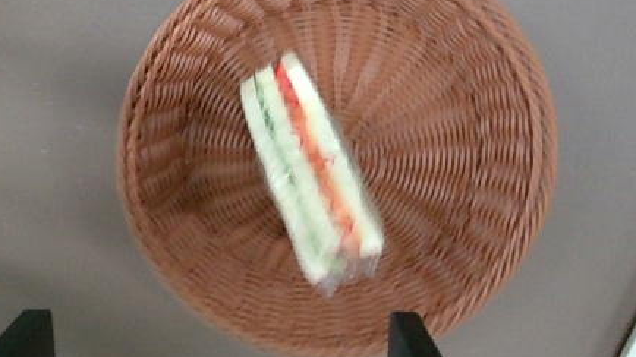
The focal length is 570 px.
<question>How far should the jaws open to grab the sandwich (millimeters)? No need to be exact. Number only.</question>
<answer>50</answer>
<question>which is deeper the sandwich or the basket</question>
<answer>basket</answer>
